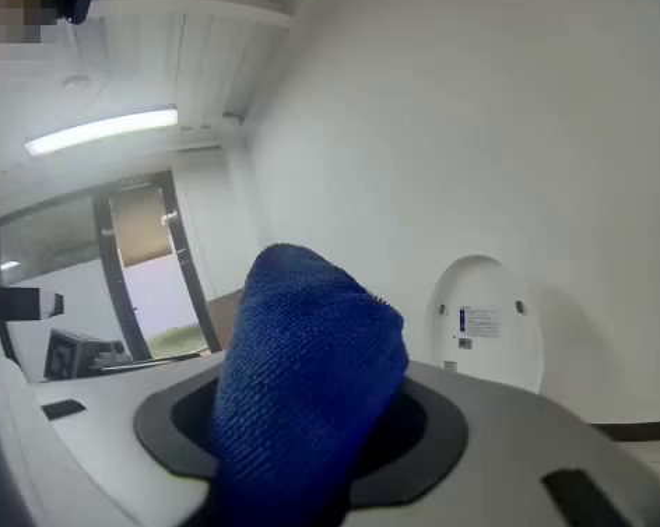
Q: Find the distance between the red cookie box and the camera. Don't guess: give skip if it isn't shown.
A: skip
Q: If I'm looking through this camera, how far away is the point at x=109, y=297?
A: 1.57 meters
